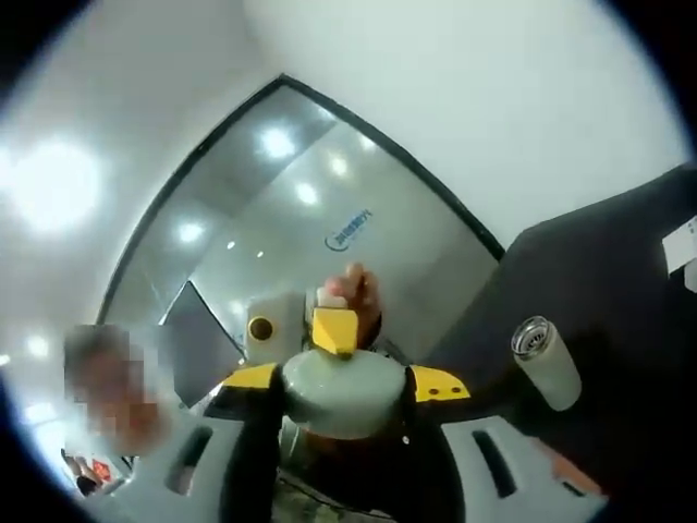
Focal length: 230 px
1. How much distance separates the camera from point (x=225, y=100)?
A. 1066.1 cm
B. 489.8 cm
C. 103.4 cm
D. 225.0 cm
C
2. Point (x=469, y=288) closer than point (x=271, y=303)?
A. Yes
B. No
B
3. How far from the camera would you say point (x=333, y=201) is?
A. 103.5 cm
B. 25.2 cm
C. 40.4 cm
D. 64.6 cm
A
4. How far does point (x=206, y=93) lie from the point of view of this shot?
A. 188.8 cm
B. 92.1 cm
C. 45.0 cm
B
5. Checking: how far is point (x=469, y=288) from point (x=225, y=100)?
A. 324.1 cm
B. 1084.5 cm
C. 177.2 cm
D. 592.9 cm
C
